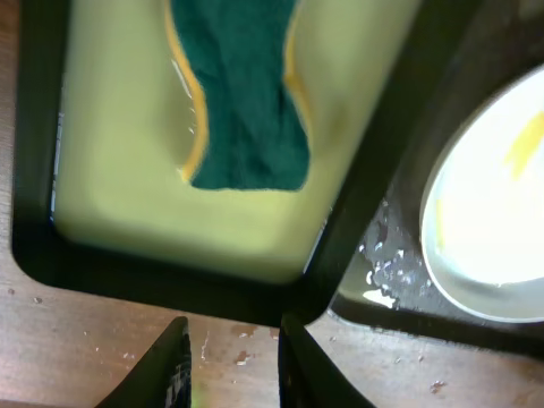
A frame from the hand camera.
Which is further into the scene, point [112, 223] or point [421, 272]? -> Point [421, 272]
Next, the distance between point [112, 223] and point [17, 355]. In inches, please. No need to be exact. Say it as you would aloud. -> Six inches
i need the depth for point [262, 169]
In inches, please. No need to be exact. Say it as you would aloud. -> Eight inches
How far does point [251, 226] lie from the point of view of this shot, in inches? No need to be exact. Say it as you would aloud. -> Ten inches
Could you estimate how far point [17, 355] is from the camera, in inches? No need to be exact. Say it as you would aloud. -> Eleven inches
What depth would a depth sensor at the camera report for point [518, 239], in inches? No need to be exact. Say it as you would aloud. -> Eleven inches
